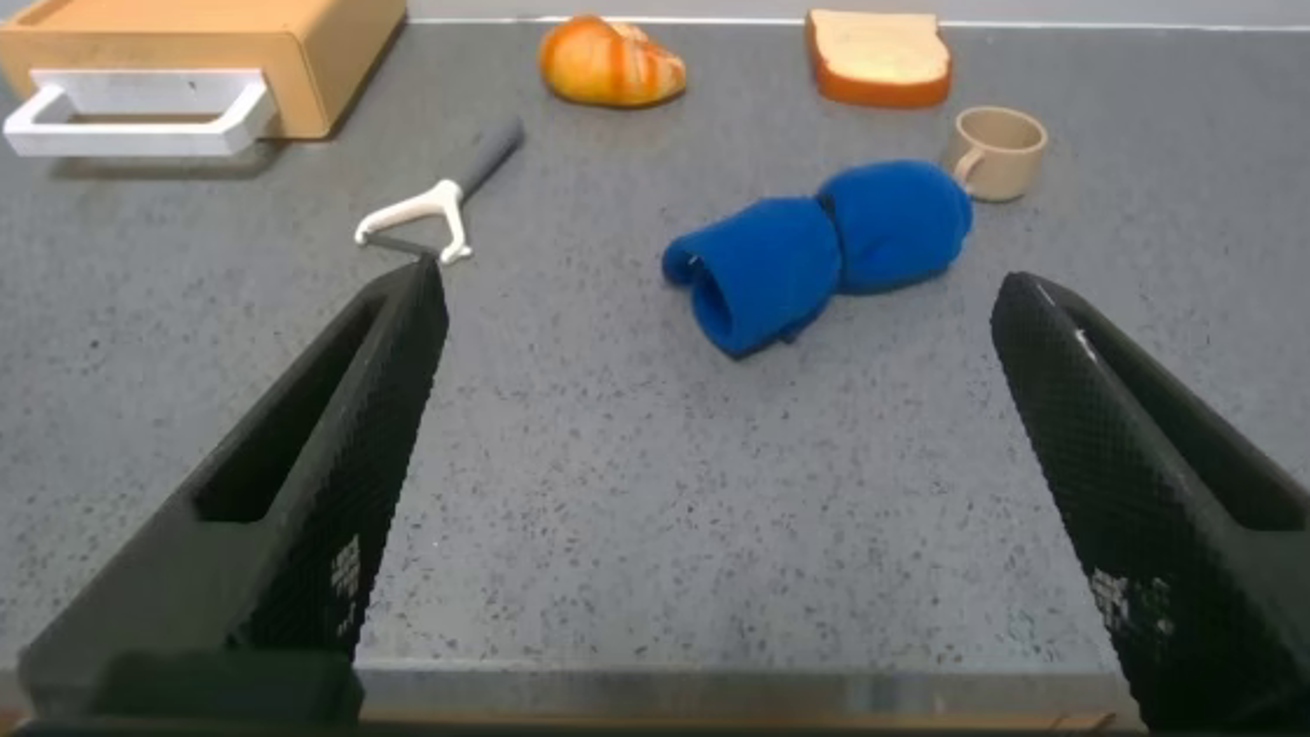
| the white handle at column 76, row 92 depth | 19 in. |
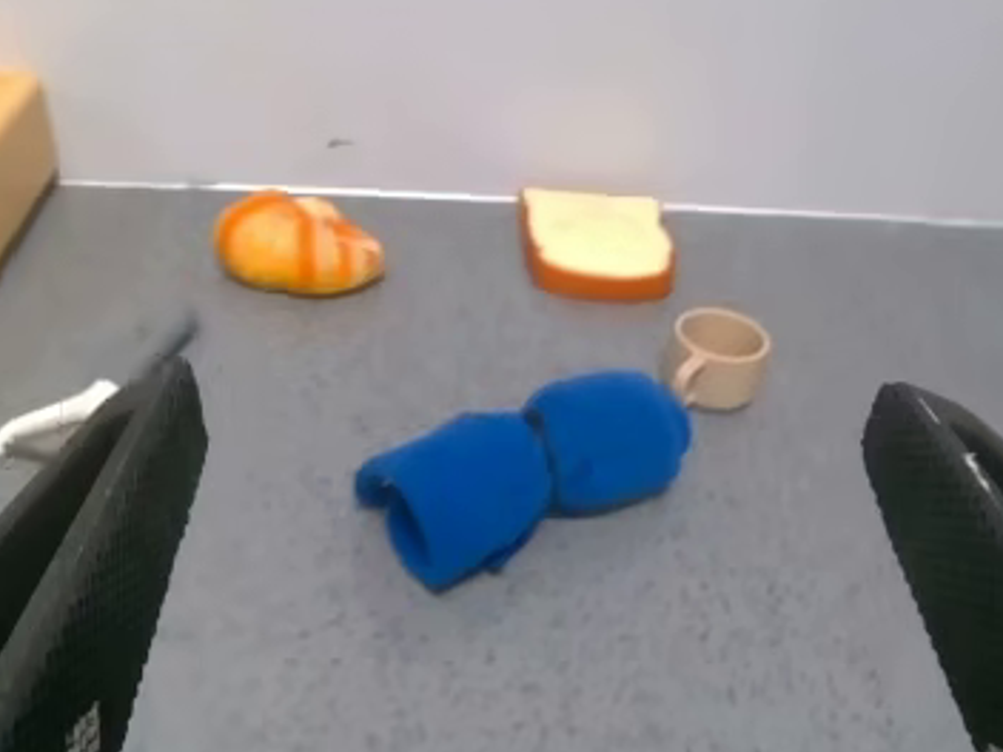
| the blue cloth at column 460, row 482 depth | 15 in. |
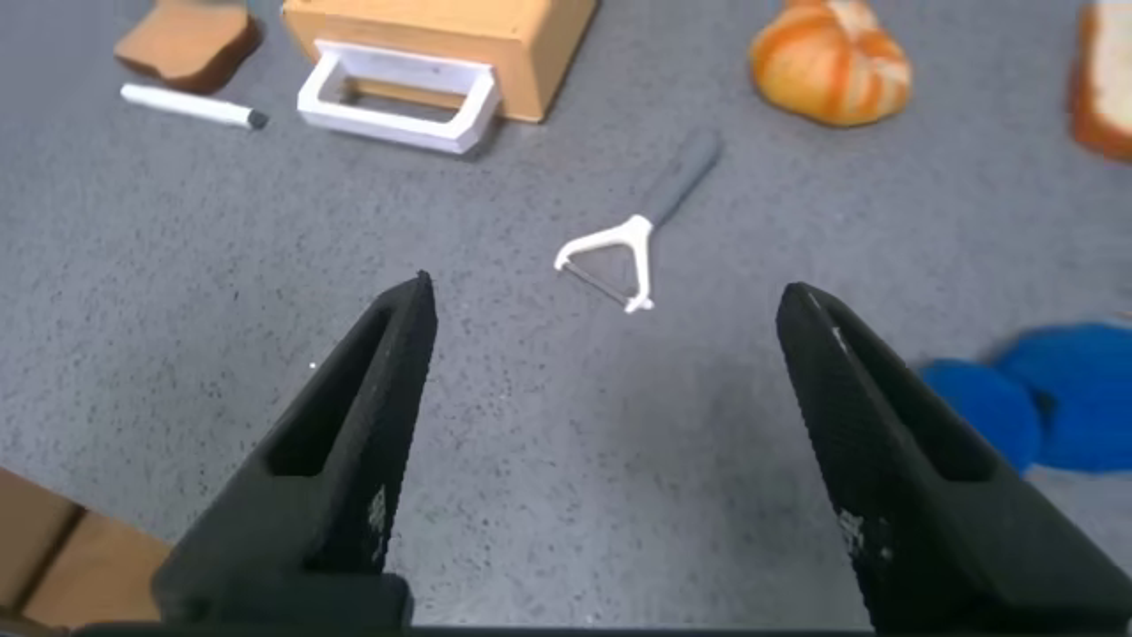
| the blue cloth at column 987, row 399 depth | 10 in. |
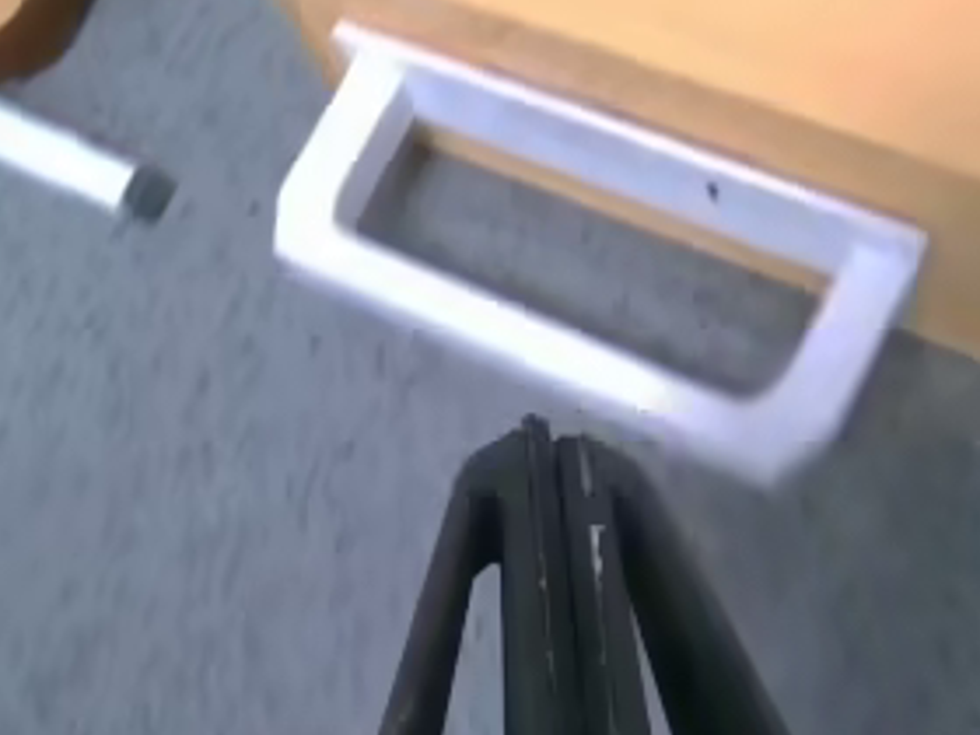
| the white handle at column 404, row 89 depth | 11 in. |
